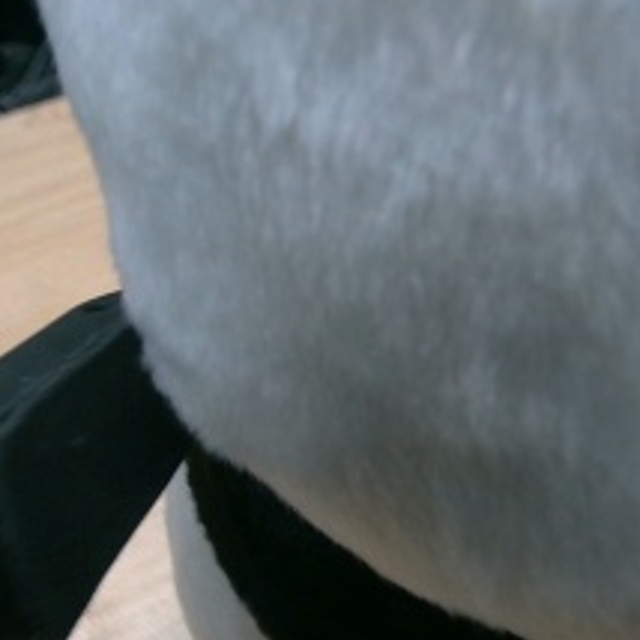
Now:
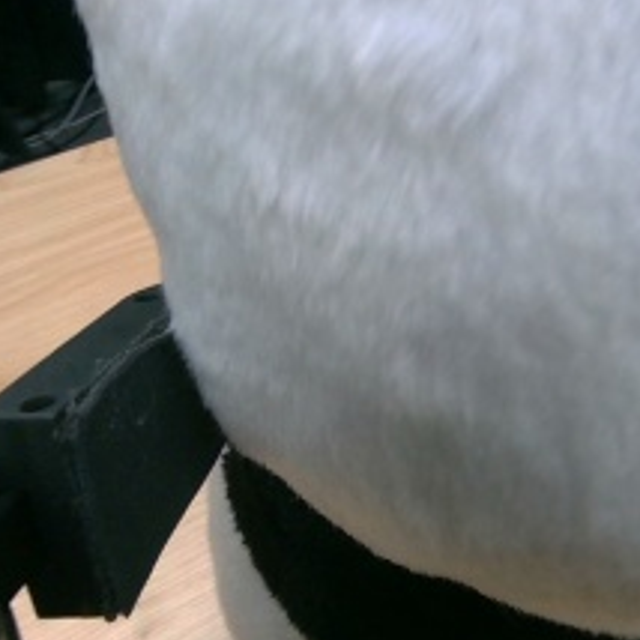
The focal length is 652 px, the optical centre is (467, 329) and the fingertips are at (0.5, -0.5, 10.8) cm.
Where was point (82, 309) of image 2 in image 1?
[27, 286]
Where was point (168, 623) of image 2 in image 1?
[124, 633]
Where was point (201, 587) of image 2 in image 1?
[162, 592]
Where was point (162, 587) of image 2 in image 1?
[117, 592]
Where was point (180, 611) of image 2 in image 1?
[138, 618]
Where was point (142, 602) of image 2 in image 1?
[88, 617]
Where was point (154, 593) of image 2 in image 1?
[107, 599]
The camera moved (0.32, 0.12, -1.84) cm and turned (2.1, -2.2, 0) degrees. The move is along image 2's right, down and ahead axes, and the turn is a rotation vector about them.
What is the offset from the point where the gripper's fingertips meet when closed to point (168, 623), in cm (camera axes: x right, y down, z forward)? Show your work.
Match in image 1: (124, 633)
Lens distortion: small
Without the rotation = (124, 633) rotated by (-2.1, 2.2, 0) degrees = (150, 656)
Shift in y = 656 − 623 = 33 px
Pixels from centre = 656 − 329 = 327 px
Depth = (focal length × move down − pixels from centre × move ahead) ÷ shift = (652 × 0.12 − 327 × (-1.84)) ÷ 33 = (78.24 − (-601.68)) ÷ 33 = 679.92 ÷ 33 = 20.6 cm
Right of the camera = (x − centre x) × depth ÷ focal length = (168 − 467) × 20.6 ÷ 652 = -9.4 cm
Down from the camera = (y − centre y) × depth ÷ focal length = (623 − 329) × 20.6 ÷ 652 = 9.3 cm
From the fingertips = (right, down, depth) − fingertips = (-9.4, 9.3, 20.6) − (0.5, -0.5, 10.8) = (-9.9, 9.8, 9.8) cm
Between the fingers? no
